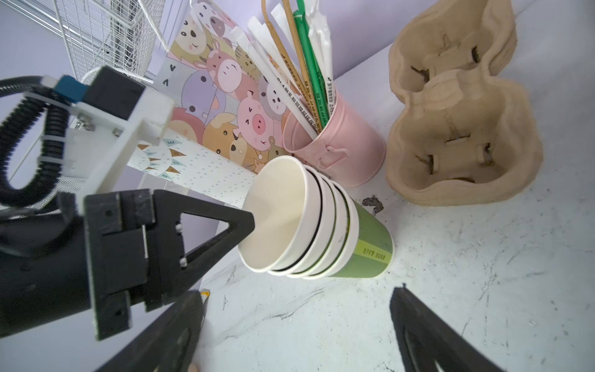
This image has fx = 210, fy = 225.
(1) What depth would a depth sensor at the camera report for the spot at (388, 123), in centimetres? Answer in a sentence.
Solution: In this image, the depth of the spot at (388, 123) is roughly 30.9 cm.
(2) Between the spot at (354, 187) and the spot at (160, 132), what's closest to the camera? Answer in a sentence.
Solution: Between the spot at (354, 187) and the spot at (160, 132), the one more in the foreground is the spot at (160, 132).
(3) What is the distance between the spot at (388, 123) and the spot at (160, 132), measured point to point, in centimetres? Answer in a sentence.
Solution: The 3D distance between the spot at (388, 123) and the spot at (160, 132) comes to 28.8 cm.
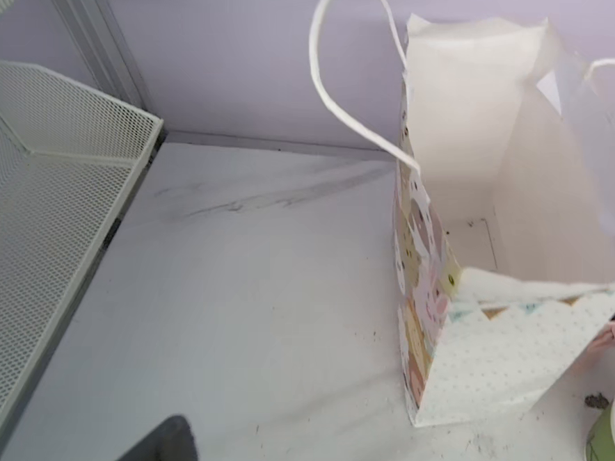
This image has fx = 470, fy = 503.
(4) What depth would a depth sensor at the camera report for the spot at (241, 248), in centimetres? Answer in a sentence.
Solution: In this image, the depth of the spot at (241, 248) is roughly 56.9 cm.
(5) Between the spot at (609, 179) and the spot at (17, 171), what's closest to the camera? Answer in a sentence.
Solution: Between the spot at (609, 179) and the spot at (17, 171), the one more in the foreground is the spot at (609, 179).
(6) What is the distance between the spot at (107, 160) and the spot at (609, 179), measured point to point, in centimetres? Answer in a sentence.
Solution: The 3D distance between the spot at (107, 160) and the spot at (609, 179) comes to 41.5 cm.
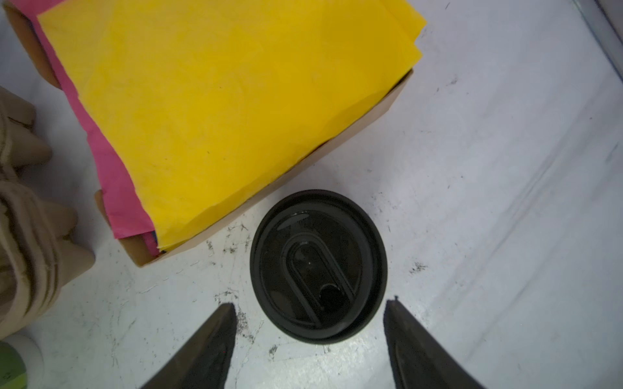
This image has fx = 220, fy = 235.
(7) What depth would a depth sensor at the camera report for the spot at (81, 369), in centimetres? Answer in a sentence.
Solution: In this image, the depth of the spot at (81, 369) is roughly 20.7 cm.
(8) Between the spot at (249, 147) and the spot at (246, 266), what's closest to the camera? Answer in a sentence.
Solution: Between the spot at (249, 147) and the spot at (246, 266), the one more in the foreground is the spot at (249, 147).
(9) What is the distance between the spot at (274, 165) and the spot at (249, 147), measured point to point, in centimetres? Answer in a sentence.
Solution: The 3D distance between the spot at (274, 165) and the spot at (249, 147) comes to 2.1 cm.
